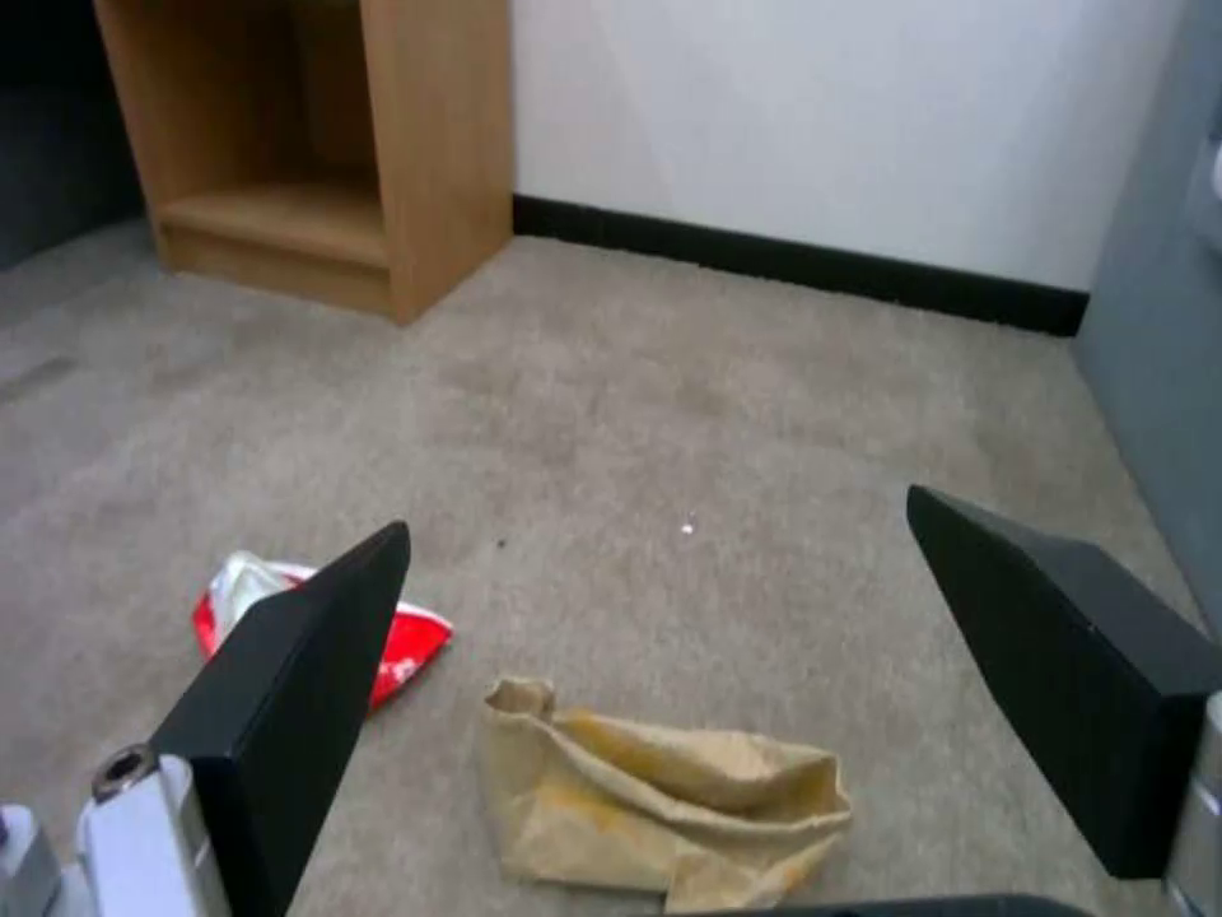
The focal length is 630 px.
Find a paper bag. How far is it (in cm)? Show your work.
Location: (662, 795)
Edge pixels: (481, 767), (830, 852)
Span in the image = sqrt((830 - 481)^2 + (852 - 767)^2) = 359 px
Actual span: about 17.5 cm
Depth = focal length * actual span / span in the image = 630 * 17.5 / 359 = 30.7 cm
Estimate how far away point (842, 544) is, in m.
0.523
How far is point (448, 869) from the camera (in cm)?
32.7
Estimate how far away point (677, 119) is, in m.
0.896
